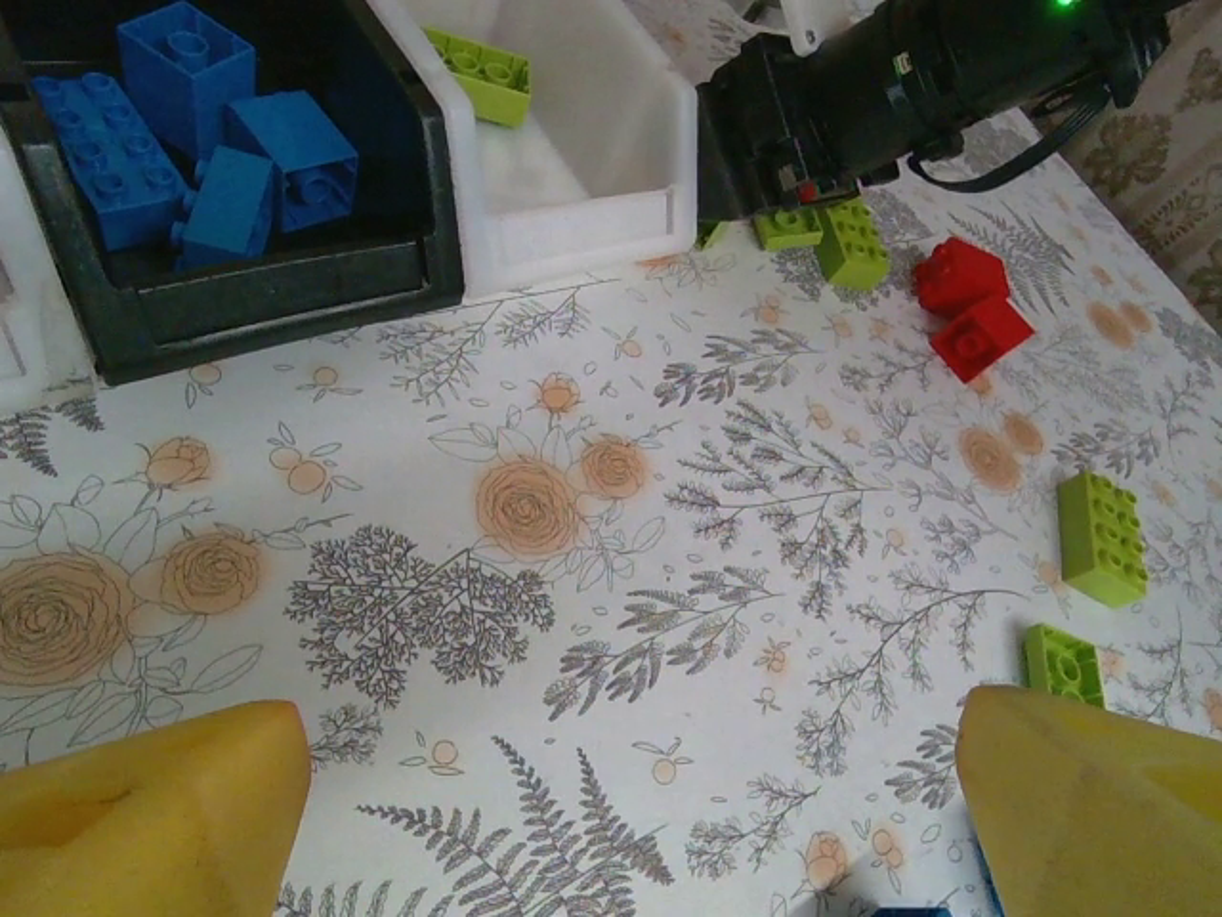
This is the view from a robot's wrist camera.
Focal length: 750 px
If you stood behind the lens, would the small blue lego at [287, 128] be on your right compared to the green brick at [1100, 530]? no
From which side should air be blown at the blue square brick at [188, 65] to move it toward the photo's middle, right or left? left
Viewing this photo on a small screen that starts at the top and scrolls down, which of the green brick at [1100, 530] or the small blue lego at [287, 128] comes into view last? the green brick
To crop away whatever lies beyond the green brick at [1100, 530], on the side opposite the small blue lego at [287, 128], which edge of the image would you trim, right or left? right
